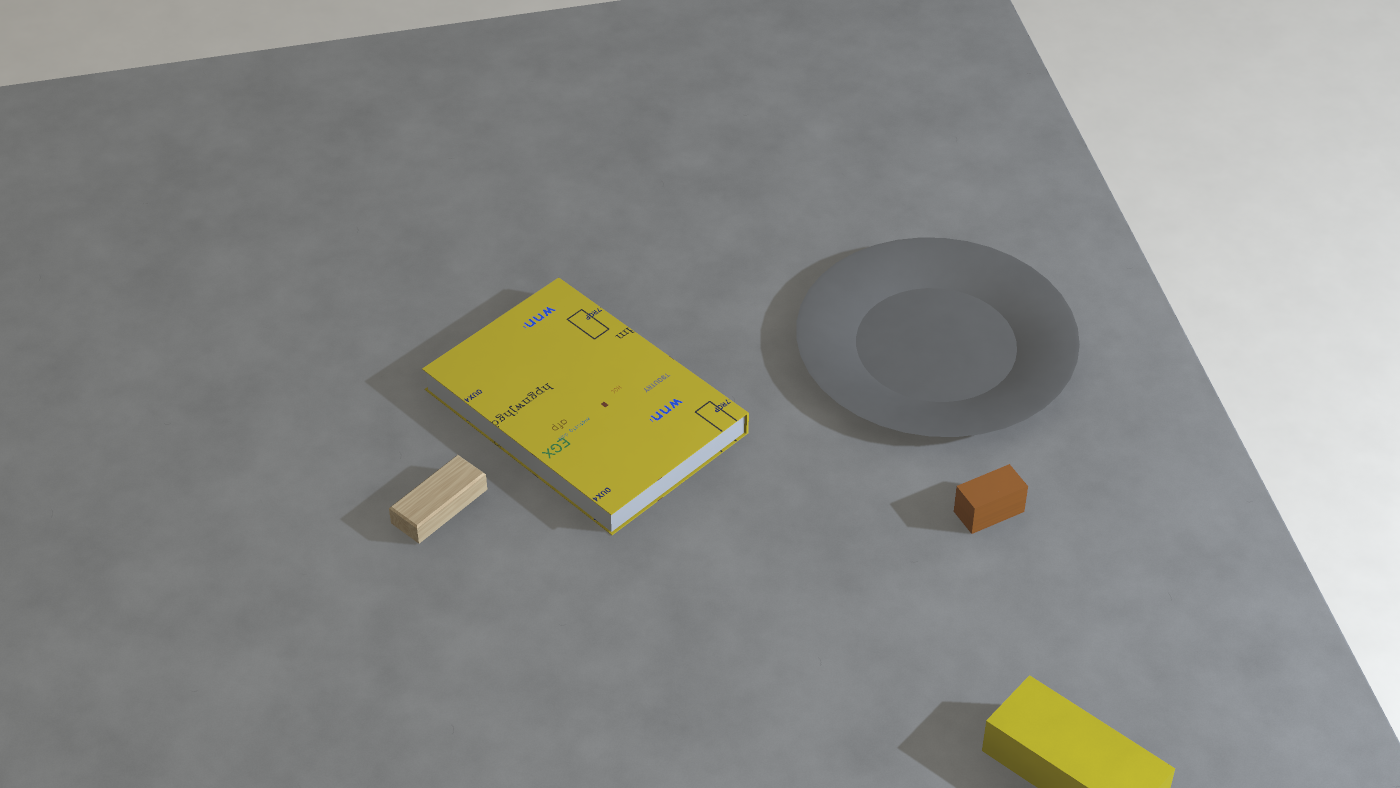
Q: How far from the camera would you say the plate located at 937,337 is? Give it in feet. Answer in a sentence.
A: Measured from the camera, the plate located at 937,337 is 5.8 feet away.
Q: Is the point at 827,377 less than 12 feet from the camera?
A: yes
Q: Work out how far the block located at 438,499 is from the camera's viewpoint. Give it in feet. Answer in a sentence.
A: The camera is separated from the block located at 438,499 by 5.3 feet.
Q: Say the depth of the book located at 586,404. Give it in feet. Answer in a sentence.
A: The distance from the camera to the book located at 586,404 is 5.5 feet.
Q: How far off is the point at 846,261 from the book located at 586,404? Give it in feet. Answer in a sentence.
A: Going straight from the book located at 586,404 to the point at 846,261 covers 0.8 feet.
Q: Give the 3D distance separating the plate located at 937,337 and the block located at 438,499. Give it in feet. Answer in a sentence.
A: The segment joining the plate located at 937,337 and the block located at 438,499 has a length of 1.3 feet.
